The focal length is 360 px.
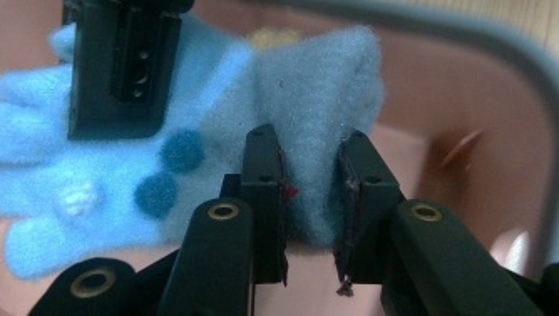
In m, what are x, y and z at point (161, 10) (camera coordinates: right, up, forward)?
(-0.031, 0.038, 0.092)

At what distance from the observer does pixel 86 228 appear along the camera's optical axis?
112 millimetres

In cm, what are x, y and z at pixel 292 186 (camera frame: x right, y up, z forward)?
(0.3, -0.6, 8.4)

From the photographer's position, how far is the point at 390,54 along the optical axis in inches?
5.68

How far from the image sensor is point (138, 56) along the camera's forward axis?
9.6 cm

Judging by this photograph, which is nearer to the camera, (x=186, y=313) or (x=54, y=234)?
(x=186, y=313)

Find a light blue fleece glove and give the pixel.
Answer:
(166, 161)

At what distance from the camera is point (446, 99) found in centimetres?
15.4

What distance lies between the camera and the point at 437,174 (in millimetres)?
186

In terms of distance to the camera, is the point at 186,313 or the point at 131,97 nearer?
the point at 186,313

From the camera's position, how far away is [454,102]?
15.3 centimetres

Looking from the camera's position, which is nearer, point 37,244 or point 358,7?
point 37,244

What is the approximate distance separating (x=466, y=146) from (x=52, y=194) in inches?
6.52

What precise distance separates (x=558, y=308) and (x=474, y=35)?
9.3cm

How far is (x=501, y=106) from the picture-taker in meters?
0.13

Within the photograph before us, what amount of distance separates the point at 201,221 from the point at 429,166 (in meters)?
0.15

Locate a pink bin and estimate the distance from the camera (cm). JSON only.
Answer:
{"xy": [501, 136], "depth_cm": 14.1}

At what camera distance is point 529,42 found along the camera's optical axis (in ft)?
0.37

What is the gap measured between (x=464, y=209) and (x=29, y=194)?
0.18m
